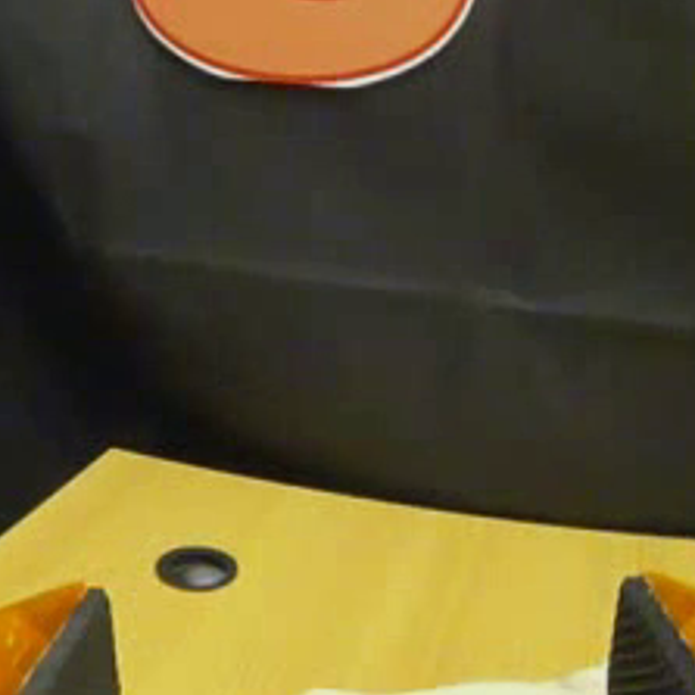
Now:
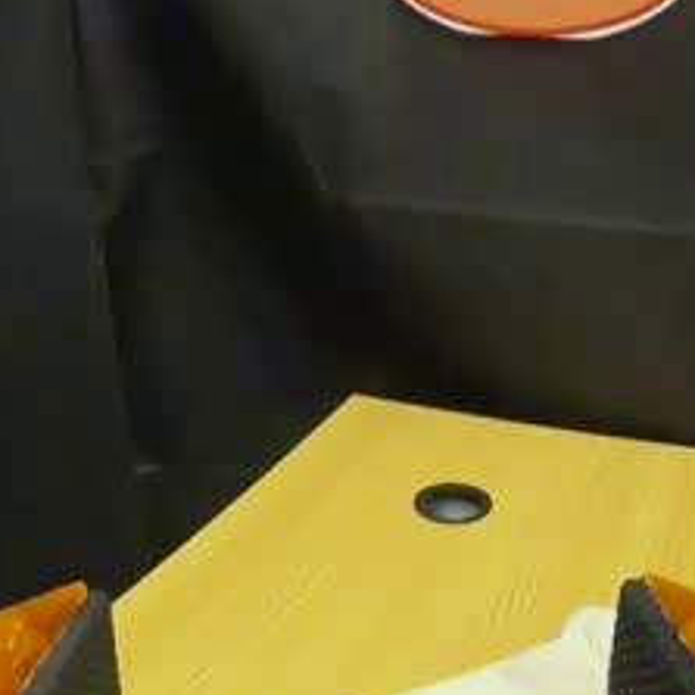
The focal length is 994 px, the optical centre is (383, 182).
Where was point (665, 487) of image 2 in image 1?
[424, 556]
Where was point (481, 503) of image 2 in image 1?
[227, 568]
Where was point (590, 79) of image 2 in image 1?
[349, 128]
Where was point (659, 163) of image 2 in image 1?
[415, 217]
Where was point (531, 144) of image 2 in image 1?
[282, 194]
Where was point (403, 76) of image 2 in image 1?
[157, 121]
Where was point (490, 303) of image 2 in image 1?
[241, 358]
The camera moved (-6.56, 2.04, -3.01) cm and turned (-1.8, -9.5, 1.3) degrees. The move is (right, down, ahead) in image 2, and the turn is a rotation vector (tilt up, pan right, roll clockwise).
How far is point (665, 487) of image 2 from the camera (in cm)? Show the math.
Same point in image 1: (424, 556)
Lens distortion: too large to triangulate
Depth by eye ≈ 62.3 cm
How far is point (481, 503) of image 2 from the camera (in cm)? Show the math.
Same point in image 1: (227, 568)
Lens distortion: too large to triangulate
Depth by eye ≈ 61.1 cm
